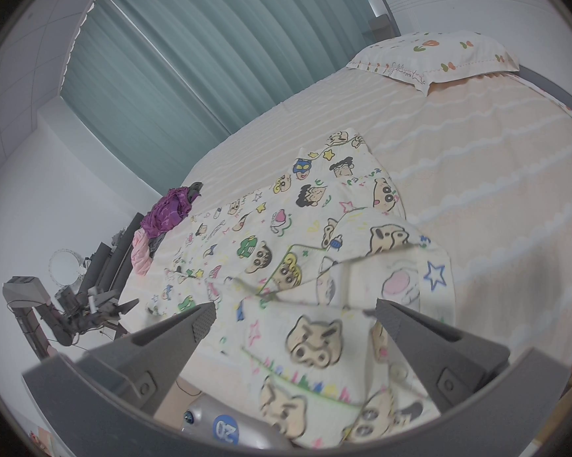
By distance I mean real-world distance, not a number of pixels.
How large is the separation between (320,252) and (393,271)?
0.087 metres

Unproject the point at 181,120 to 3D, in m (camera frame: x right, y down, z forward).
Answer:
(-1.096, -1.102, 1.407)

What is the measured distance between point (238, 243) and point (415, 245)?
28.8 centimetres

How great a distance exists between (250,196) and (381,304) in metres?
0.358

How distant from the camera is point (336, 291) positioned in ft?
0.533

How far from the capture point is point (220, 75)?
108.2cm

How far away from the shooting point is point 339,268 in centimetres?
17.6

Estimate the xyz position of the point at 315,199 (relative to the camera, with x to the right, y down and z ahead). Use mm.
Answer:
(47, -47, 268)

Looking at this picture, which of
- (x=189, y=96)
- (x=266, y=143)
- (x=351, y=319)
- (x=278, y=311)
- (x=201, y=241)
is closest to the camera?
(x=351, y=319)

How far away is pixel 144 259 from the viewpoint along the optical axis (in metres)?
0.620

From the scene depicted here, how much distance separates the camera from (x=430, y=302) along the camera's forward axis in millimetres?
114

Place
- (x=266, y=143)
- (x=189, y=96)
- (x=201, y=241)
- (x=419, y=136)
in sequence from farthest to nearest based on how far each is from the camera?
(x=189, y=96)
(x=266, y=143)
(x=201, y=241)
(x=419, y=136)

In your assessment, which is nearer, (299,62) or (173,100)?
(299,62)

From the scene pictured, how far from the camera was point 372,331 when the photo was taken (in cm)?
11.4

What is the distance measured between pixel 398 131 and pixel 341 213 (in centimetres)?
20.4

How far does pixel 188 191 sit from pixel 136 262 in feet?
1.323

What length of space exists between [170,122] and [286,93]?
1256 millimetres

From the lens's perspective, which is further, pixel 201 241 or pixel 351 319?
pixel 201 241

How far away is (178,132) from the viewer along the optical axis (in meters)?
1.508

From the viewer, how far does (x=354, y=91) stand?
17.77 inches

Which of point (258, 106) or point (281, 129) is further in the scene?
point (258, 106)

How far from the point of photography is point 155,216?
680mm

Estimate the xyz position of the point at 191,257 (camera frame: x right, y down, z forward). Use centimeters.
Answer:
(-24.9, 7.9, 41.5)
